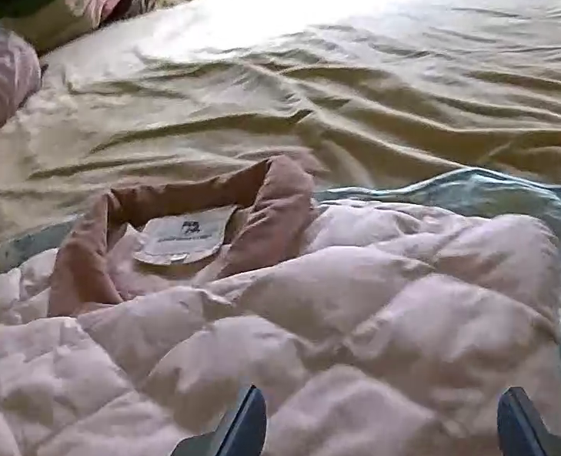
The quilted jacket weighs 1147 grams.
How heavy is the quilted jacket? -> The quilted jacket weighs 1147 grams.
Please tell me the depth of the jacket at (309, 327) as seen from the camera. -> 229mm
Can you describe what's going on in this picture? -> A pale pink quilted jacket with a brownish collar lies on a bed covered by a wrinkled yellowish-tan sheet. Some light blue fabric peeks out from behind the jacket, and two dark gripper fingertips show at the bottom edge.
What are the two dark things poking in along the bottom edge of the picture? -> Gripper fingertips
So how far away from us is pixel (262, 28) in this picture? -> 908mm
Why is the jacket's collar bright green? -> It isn't green; it's brownish pink.
